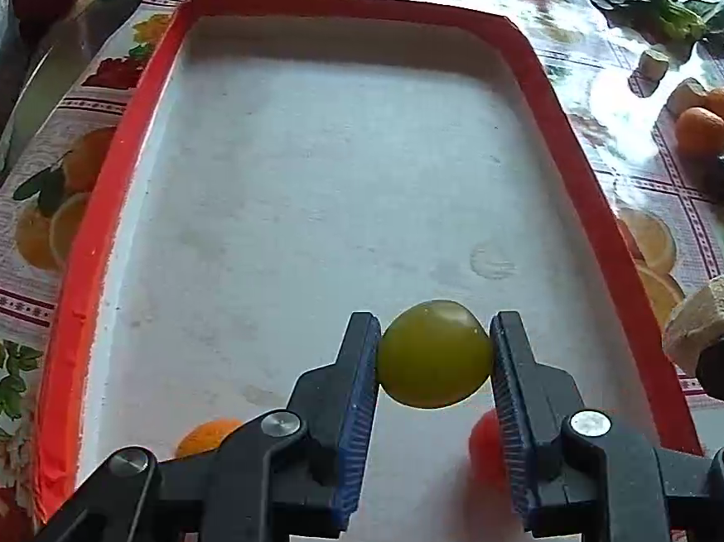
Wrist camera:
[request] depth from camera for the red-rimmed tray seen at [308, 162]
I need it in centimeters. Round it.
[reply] Around 23 centimeters.
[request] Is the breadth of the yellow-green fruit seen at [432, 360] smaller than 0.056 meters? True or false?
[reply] true
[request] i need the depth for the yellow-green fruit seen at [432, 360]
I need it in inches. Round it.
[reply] Close to 4 inches.
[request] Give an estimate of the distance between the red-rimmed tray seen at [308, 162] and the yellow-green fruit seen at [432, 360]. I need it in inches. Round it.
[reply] About 6 inches.
